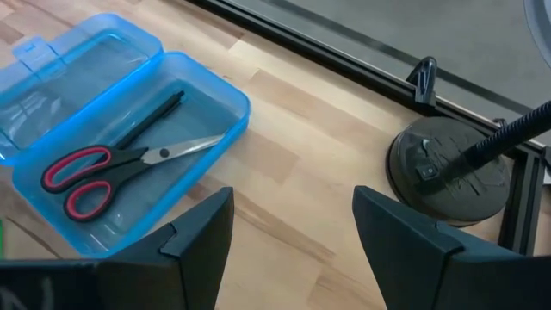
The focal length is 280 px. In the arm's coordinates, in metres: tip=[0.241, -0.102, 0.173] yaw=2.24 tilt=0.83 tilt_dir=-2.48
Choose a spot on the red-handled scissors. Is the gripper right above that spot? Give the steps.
Red-handled scissors: at (113, 168)
Going straight down, the gripper lands at: (283, 259)
Offset right in the image ≈ -0.176 m
Offset up in the image ≈ 0.085 m
Image right, in the arm's axes = (cos(yaw), sin(yaw)) = (cos(2.24), sin(2.24)) = (-0.620, 0.784)
Image up, in the arm's axes = (-sin(yaw), cos(yaw)) = (-0.784, -0.620)
Move = offset right × image right + offset up × image up = -0.176 × (-0.620, 0.784) + 0.085 × (-0.784, -0.620) = (0.042, -0.191) m
Target = tip + move = (0.241, -0.102) + (0.042, -0.191) = (0.283, -0.293) m
Distance to move = √(0.042² + (-0.191)²) = 0.196 m
Lined up (within 0.02 m)? 0.196 ≥ 0.02, so no
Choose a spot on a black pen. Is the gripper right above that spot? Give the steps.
Black pen: at (154, 116)
Going straight down, the gripper lands at: (283, 259)
Offset right in the image ≈ -0.151 m
Offset up in the image ≈ 0.156 m
Image right, in the arm's axes = (cos(yaw), sin(yaw)) = (cos(2.24), sin(2.24)) = (-0.620, 0.784)
Image up, in the arm's axes = (-sin(yaw), cos(yaw)) = (-0.784, -0.620)
Move = offset right × image right + offset up × image up = -0.151 × (-0.620, 0.784) + 0.156 × (-0.784, -0.620) = (-0.029, -0.215) m
Target = tip + move = (0.241, -0.102) + (-0.029, -0.215) = (0.212, -0.317) m
Distance to move = √((-0.029)² + (-0.215)²) = 0.217 m
Lined up (within 0.02 m)? 0.217 ≥ 0.02, so no
